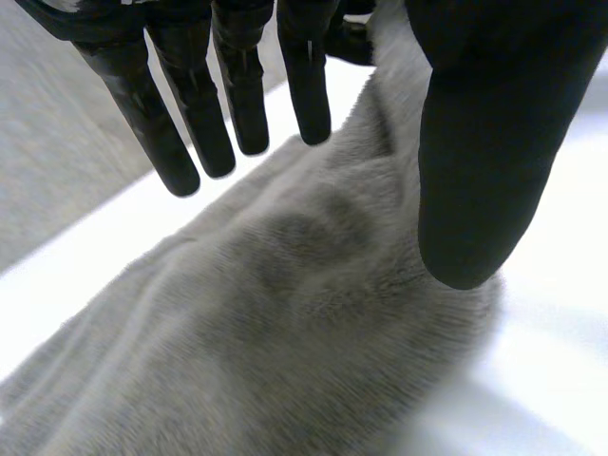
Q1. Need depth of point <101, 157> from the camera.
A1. About 68.4 cm

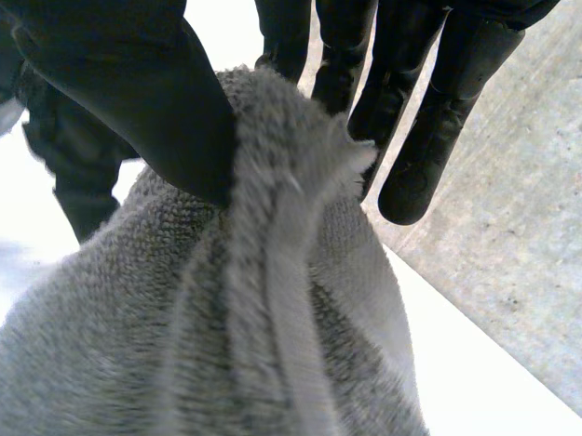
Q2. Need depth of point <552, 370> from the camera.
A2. About 58.4 cm

